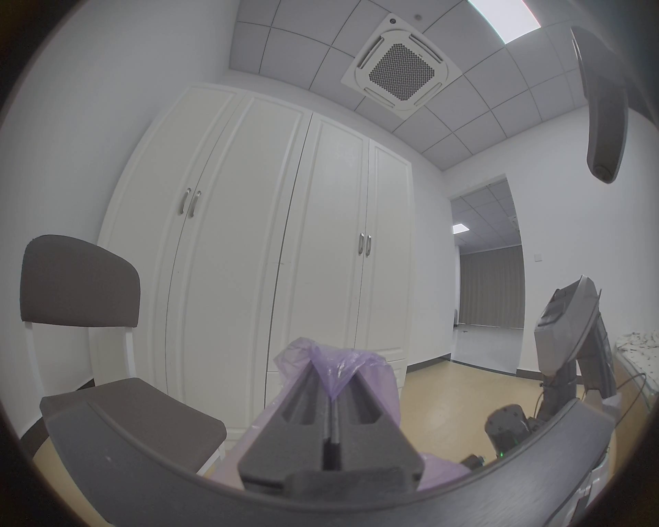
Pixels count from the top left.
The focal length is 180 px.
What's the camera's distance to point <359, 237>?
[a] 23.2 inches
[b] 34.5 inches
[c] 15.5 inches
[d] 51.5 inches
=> [b] 34.5 inches
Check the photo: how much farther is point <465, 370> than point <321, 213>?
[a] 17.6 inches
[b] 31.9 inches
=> [b] 31.9 inches
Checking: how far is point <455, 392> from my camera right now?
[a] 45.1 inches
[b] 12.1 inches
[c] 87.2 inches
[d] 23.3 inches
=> [a] 45.1 inches
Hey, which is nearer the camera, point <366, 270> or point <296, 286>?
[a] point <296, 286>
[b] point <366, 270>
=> [a] point <296, 286>
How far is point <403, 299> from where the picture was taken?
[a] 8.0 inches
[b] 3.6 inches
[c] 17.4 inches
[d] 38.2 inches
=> [d] 38.2 inches
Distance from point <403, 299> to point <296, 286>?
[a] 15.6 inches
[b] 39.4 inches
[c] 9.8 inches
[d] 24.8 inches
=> [d] 24.8 inches
